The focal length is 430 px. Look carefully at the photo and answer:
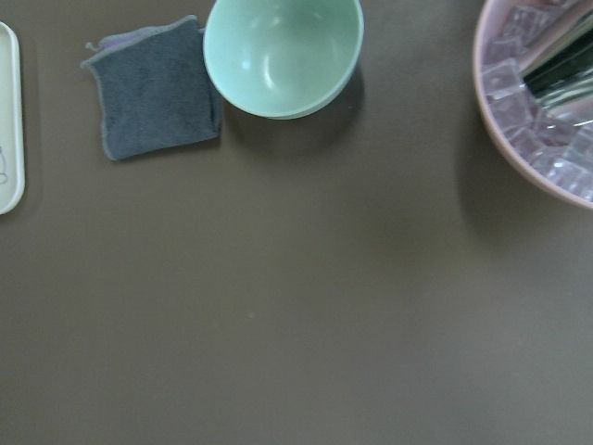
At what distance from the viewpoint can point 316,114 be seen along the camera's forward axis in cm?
39.4

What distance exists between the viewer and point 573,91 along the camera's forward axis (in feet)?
1.040

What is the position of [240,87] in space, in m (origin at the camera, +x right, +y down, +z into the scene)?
(-0.051, -0.119, 0.382)

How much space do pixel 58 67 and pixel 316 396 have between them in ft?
1.409

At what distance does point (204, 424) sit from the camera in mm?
397

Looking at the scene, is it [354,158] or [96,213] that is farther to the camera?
[96,213]

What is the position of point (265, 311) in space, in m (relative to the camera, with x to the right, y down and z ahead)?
(-0.029, 0.083, 0.392)

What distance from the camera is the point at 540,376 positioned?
0.338 metres

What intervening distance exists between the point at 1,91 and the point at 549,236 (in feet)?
1.864

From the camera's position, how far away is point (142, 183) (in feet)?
1.404

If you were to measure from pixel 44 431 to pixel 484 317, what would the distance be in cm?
43.9

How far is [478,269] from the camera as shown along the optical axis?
35.4 centimetres

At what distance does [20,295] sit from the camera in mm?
450

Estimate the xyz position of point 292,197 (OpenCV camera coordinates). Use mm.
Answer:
(-5, -22, 394)

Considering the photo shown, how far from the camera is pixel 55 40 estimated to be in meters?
0.464

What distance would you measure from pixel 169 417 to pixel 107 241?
0.182 meters

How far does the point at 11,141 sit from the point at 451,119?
45.4 cm

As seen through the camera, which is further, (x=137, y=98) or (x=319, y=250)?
(x=137, y=98)

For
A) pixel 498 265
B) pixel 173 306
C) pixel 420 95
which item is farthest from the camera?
pixel 173 306

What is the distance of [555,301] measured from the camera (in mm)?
340

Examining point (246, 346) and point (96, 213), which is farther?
point (96, 213)

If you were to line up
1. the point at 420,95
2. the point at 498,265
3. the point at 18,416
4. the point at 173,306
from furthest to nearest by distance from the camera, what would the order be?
the point at 18,416, the point at 173,306, the point at 420,95, the point at 498,265

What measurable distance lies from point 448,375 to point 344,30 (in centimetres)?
30.7
